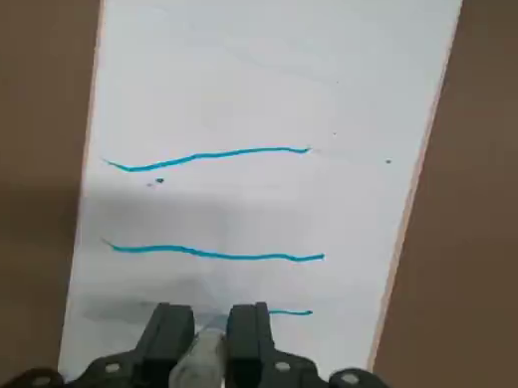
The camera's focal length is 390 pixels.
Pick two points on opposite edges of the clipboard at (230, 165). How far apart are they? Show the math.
Real span ≈ 21.9 cm
Edge pixels: (87, 148), (415, 187)
Apparent span = √((415 - 87)² + (187 - 148)²) = 330 px
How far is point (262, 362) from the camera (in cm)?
10.7
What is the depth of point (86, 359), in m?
0.25
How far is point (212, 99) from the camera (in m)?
0.23
